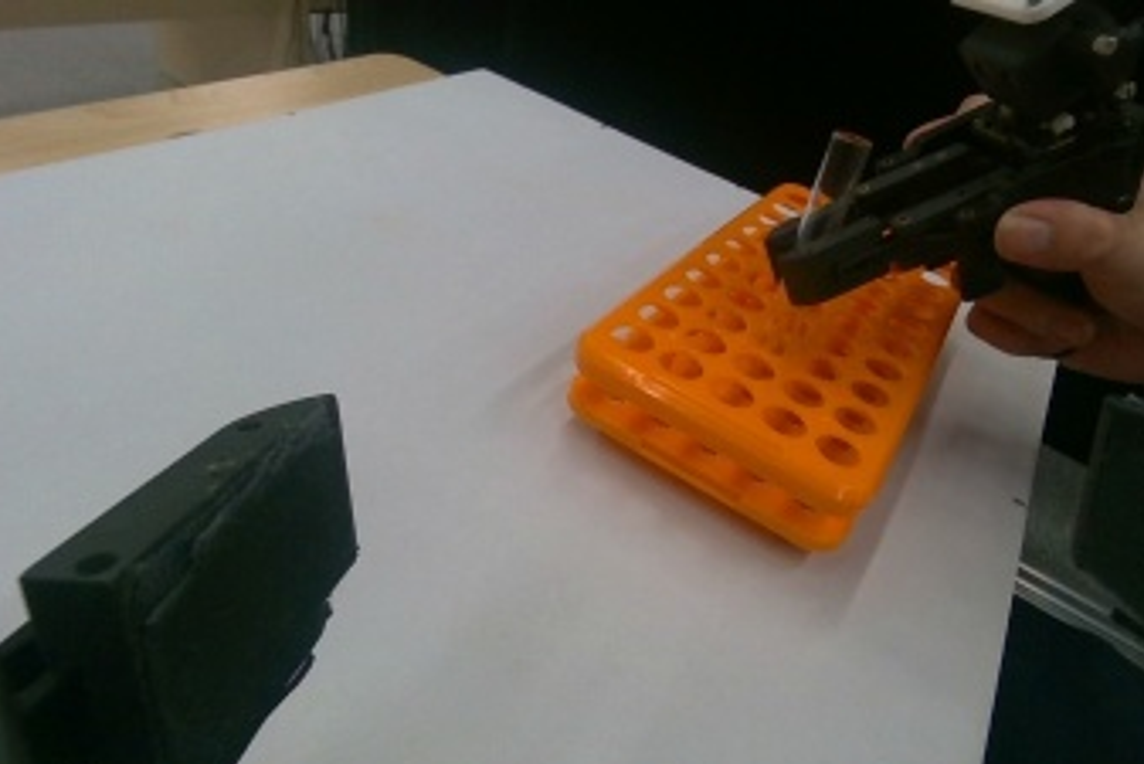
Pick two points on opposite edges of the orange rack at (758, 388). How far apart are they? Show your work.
Actual span ≈ 12.2 cm
Opposite edges: (652, 280), (904, 428)
Span in the image = √((904 - 652)² + (428 - 280)²) = 292 px
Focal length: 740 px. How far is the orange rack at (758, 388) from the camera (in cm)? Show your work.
Distance = focal length · actual span / span in the image = 740 · 12.2 / 292 = 30.9 cm
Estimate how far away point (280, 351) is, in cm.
30.8
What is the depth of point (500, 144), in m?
0.514
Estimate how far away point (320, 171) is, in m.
0.431
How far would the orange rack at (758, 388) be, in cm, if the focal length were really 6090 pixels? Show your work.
Distance = focal length · actual span / span in the image = 6090 · 12.2 / 292 = 254.4 cm
